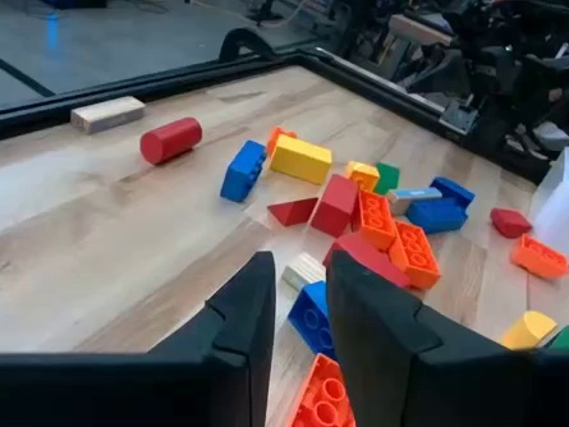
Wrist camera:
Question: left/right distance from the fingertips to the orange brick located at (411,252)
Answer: About 5 in to the right, I think.

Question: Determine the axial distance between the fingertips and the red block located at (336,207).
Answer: Still 10 in.

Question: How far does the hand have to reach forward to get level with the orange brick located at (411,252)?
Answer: Estimated 9 in.

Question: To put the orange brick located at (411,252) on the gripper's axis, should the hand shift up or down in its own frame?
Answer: In the gripper's frame, pointing straight at the orange brick located at (411,252) requires the gripper to move down.

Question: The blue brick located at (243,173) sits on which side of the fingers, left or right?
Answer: Hmm, left.

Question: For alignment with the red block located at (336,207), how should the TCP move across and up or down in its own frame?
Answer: To line the gripper up with the red block located at (336,207) in its own frame, it should move 2 in to the right and 3 in down.

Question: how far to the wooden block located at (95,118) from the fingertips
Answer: The fingertips are 14 in from the wooden block located at (95,118).

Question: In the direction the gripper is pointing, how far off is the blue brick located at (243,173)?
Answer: About 10 in, forward only.

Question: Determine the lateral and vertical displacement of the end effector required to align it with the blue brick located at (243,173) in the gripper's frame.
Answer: The alignment correction needed for the blue brick located at (243,173) in the gripper frame is 1 in to the left and 2 in down.

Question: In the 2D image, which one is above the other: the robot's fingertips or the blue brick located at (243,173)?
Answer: The blue brick located at (243,173) appears above the robot's fingertips in the 2D image.

